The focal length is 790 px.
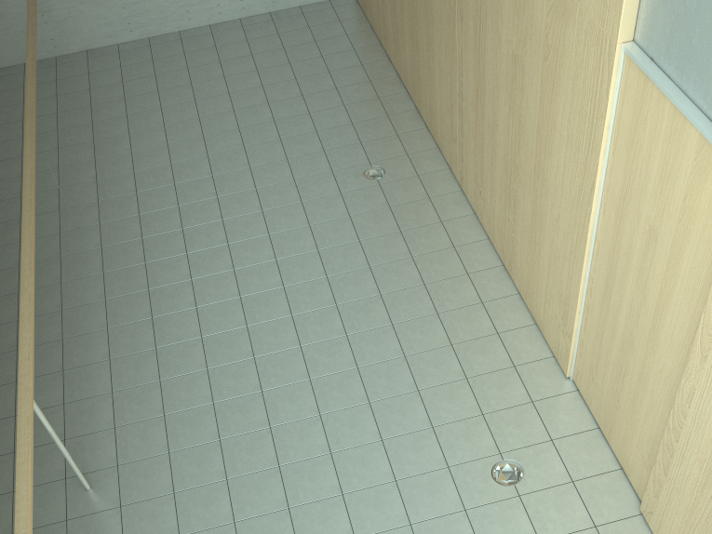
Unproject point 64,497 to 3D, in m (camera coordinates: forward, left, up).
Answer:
(4.65, 1.77, -1.36)

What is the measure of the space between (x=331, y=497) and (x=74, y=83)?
5830 millimetres

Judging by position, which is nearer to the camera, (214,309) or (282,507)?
(282,507)

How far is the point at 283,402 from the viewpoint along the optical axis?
5.07 m

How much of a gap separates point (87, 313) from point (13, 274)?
859 mm

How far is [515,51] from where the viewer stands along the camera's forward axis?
16.2 ft

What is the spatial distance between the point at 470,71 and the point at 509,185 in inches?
35.0

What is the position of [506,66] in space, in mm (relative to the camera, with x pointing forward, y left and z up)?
(5127, -890, 1126)

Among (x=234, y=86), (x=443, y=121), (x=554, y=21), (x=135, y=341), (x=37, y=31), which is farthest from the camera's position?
(x=37, y=31)

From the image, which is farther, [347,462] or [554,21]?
[347,462]

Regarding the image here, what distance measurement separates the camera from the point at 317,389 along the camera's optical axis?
16.8ft

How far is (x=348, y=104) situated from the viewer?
7.83m

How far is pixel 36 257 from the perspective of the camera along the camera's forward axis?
655cm

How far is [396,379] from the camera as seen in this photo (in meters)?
5.12

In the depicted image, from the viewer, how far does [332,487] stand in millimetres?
4492

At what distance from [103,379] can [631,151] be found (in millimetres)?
3590

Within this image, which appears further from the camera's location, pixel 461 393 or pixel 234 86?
pixel 234 86

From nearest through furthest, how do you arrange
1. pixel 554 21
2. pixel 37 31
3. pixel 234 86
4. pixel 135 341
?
pixel 554 21 → pixel 135 341 → pixel 234 86 → pixel 37 31

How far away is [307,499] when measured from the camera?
445 cm

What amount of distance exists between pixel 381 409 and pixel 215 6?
18.9ft

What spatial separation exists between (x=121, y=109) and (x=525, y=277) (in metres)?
4.56

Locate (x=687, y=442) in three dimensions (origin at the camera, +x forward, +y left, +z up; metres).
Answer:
(3.51, -1.52, -0.78)

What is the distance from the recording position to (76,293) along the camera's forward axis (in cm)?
615
